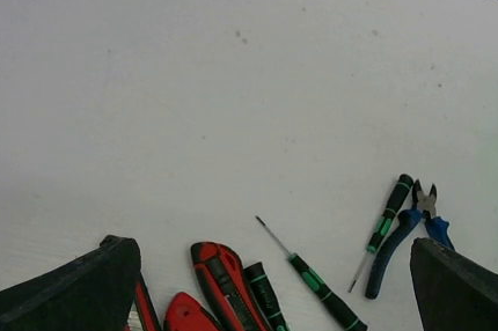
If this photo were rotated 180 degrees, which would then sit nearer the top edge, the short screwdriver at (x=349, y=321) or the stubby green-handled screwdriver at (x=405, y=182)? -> the short screwdriver
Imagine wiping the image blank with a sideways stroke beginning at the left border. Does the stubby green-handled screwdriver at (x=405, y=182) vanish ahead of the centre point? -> no
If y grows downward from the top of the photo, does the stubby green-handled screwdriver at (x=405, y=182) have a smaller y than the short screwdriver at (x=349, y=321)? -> yes
